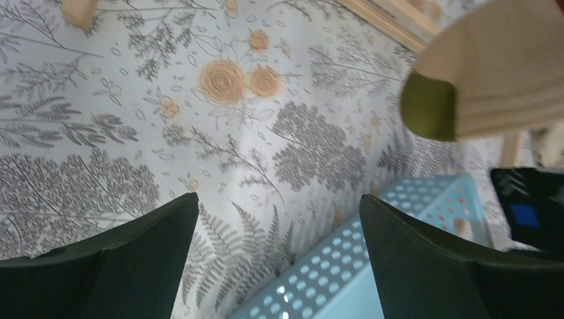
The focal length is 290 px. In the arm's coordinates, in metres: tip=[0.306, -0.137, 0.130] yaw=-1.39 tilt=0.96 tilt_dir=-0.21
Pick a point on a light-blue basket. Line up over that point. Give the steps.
Light-blue basket: pixel (324, 289)
Spot straight below the gripper: (215, 181)
Error right in the image ≈ 0.073 m
Error up in the image ≈ -0.088 m
Image right, in the arm's axes = (cos(yaw), sin(yaw)) = (cos(-1.39), sin(-1.39)) = (0.180, -0.984)
Image up, in the arm's axes = (-sin(yaw), cos(yaw)) = (0.984, 0.180)
Move = error right * image right + error up * image up = 0.073 * (0.180, -0.984) + (-0.088) * (0.984, 0.180) = (-0.073, -0.088) m
Goal = tip + move = (0.306, -0.137) + (-0.073, -0.088) = (0.233, -0.225) m
Length of the move = sqrt((-0.073)^2 + (-0.088)^2) = 0.114 m
Lined up before moving (within 0.02 m)? 0.114 >= 0.02, so no
